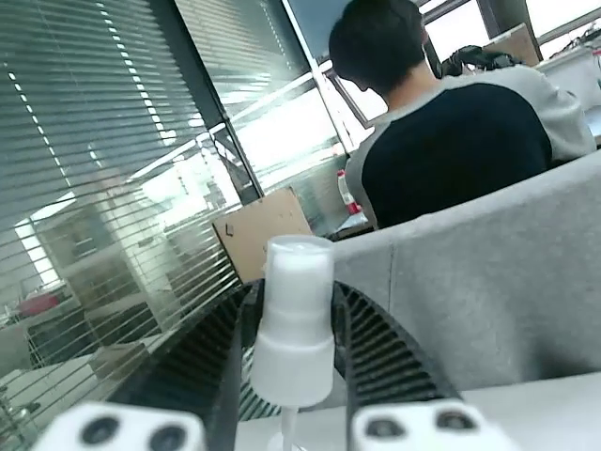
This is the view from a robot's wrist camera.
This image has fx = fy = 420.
* **the spot at <203, 334> camera range:** 10.2 cm.
* **closest between the spot at <585, 412> and the spot at <483, 33>:** The spot at <585, 412>.
* **the spot at <208, 236> farther than the spot at <36, 248> by:** 27.9 cm.
* **camera range to the spot at <280, 289>:** 12.7 cm.
* **the spot at <528, 315> observed depth:** 39.3 cm.
